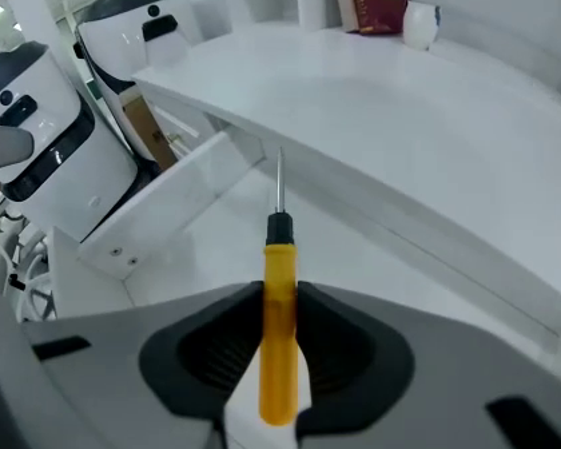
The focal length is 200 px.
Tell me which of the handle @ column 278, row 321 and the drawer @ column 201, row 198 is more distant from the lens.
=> the drawer
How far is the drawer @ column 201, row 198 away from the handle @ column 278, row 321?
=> 8.5 inches
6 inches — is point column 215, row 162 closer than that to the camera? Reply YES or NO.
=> NO
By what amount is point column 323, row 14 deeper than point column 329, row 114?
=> 7.3 inches
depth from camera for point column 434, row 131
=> 5.4 inches
